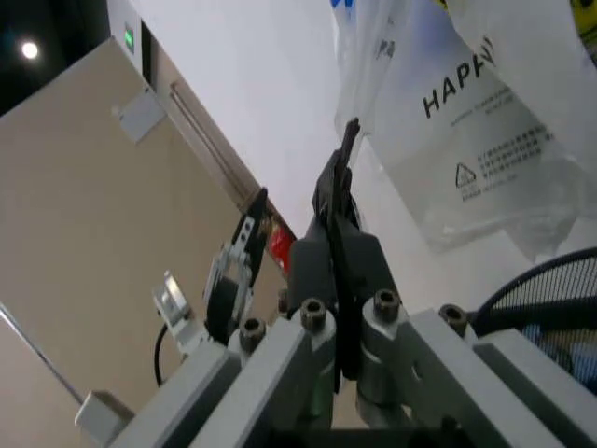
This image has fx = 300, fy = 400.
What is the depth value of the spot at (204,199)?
89.7 inches.

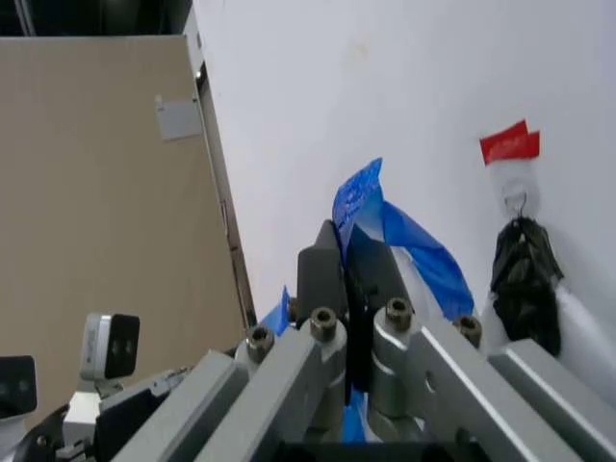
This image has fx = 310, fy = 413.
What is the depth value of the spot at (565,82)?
12.5 inches.

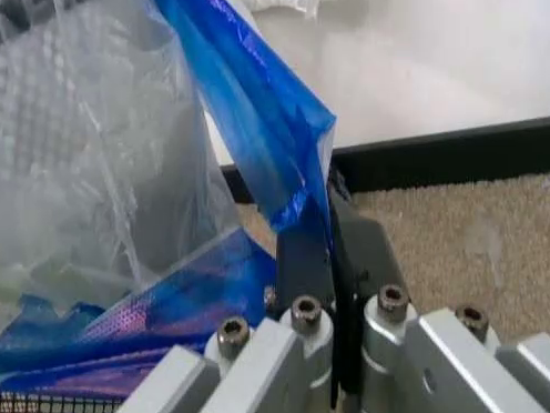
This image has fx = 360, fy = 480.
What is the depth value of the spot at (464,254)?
13.7 inches.

